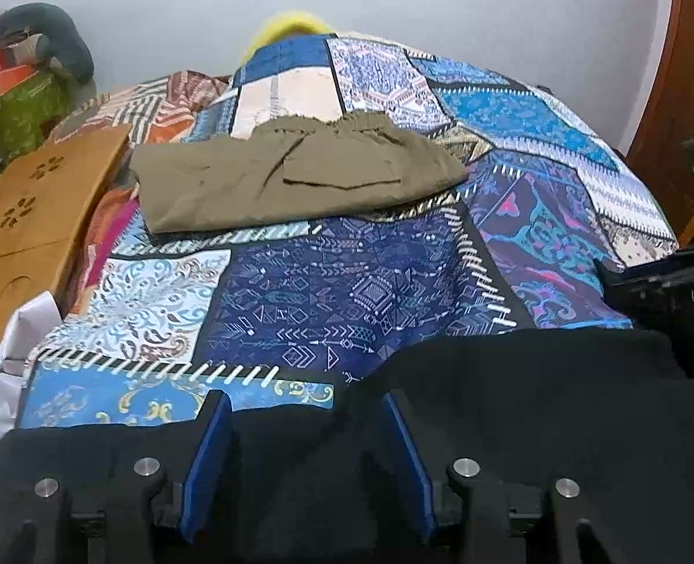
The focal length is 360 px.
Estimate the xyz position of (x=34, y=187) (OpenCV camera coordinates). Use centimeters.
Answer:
(-52.5, -17.9, 42.2)

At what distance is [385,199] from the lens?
333 mm

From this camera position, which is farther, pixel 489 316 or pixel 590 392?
pixel 489 316

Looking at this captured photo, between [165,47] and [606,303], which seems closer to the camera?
[606,303]

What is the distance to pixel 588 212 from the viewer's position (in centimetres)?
33.7

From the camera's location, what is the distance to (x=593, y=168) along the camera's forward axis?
401 mm

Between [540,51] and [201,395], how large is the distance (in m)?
1.999

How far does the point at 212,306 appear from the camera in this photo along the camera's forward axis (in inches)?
8.93

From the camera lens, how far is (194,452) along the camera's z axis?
0.255ft

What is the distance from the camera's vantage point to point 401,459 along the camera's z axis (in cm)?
8.9

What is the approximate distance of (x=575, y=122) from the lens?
526mm

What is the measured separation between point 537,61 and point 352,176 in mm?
1753

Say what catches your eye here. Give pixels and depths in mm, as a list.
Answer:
- patchwork quilt (335, 295): 246 mm
- wooden lap tray (15, 243): 338 mm

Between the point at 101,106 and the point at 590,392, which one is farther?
the point at 101,106

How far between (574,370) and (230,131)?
49.8cm

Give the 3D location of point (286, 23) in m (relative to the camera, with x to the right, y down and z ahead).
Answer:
(-0.206, -1.037, 1.138)

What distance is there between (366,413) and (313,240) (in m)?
0.171

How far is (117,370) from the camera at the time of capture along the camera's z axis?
0.554 ft
